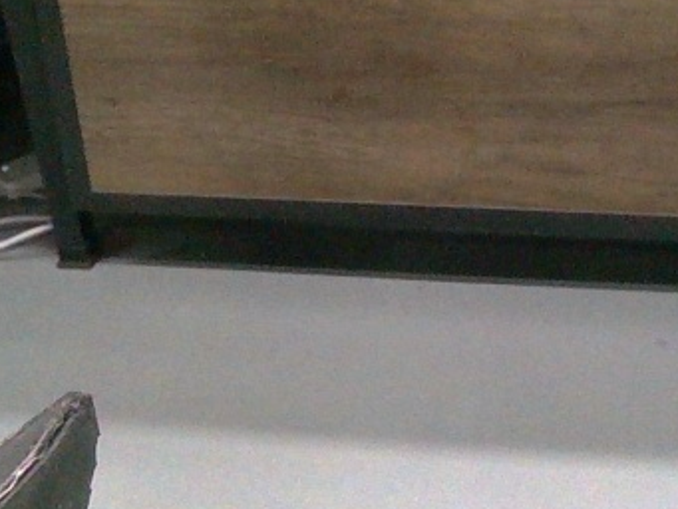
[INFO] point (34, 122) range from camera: 99.7cm.
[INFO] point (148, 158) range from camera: 99.8cm.
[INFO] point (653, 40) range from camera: 83.8cm.
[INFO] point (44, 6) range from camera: 91.0cm.
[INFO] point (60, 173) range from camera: 103.5cm.
